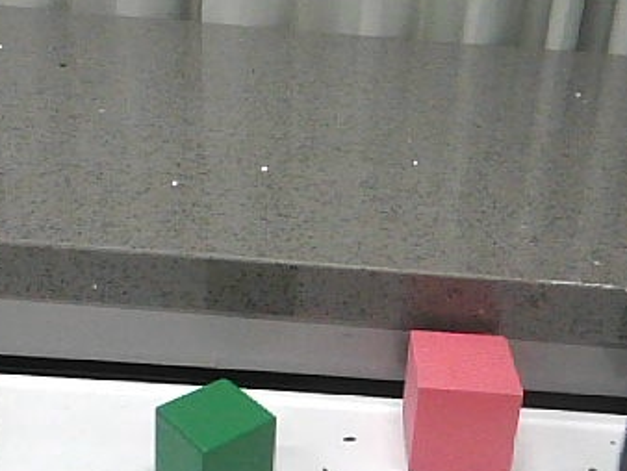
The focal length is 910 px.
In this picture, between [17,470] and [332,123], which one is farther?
[332,123]

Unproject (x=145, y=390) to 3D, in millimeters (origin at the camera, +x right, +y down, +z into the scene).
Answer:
(-108, 99, 595)

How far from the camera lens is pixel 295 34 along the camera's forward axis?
3.649 ft

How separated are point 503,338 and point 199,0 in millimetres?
751

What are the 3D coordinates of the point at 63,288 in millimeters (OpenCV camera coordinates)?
(-157, 33, 581)

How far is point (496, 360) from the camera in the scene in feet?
1.78

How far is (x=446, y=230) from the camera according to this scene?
24.39 inches

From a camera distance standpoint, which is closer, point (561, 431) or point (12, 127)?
point (561, 431)

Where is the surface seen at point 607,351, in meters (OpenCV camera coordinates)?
(0.187, 0.073, 0.585)

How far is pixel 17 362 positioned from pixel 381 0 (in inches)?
27.18

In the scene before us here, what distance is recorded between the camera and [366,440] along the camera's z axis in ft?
1.85

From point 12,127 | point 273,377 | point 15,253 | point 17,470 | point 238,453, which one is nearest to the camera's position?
point 238,453

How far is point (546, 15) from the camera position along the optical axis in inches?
44.83

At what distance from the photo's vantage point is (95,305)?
58.6cm

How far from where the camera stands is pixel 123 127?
76.6 centimetres

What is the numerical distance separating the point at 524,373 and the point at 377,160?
22.1 centimetres

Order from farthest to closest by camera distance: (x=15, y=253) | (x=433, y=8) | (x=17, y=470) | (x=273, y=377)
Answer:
(x=433, y=8) > (x=273, y=377) > (x=15, y=253) > (x=17, y=470)

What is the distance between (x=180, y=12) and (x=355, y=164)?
541mm

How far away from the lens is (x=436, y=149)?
76.6cm

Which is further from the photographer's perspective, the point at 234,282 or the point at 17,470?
the point at 234,282

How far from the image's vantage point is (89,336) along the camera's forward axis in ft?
1.96

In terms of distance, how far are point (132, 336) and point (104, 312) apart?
24mm

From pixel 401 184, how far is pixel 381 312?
5.61 inches
